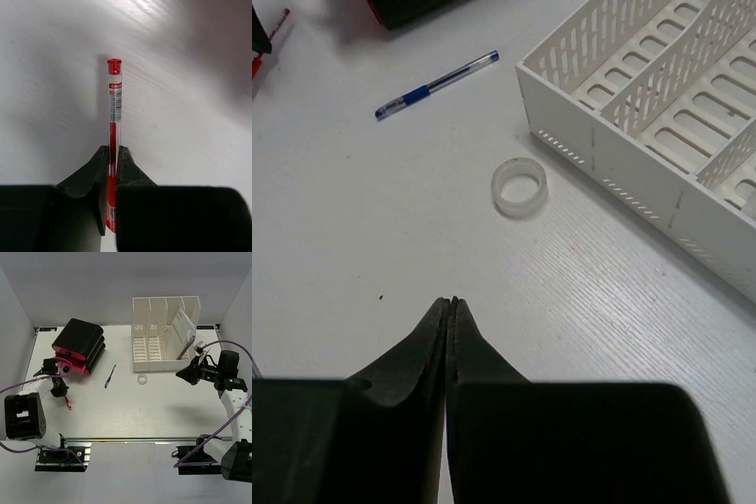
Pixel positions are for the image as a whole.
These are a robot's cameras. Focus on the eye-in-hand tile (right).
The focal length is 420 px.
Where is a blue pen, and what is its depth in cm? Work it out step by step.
Location: (437, 85)
Opposite edges: (375, 117), (497, 53)
Size in pixels = √((497 − 375)² + (117 − 53)²) = 138 px
Real size ≈ 15.2 cm
Depth = focal length × real size / size in pixels = 420 × 15.2 / 138 = 46.3 cm
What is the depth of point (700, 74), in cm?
37.2
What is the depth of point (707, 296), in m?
0.321
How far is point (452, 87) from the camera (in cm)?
45.7
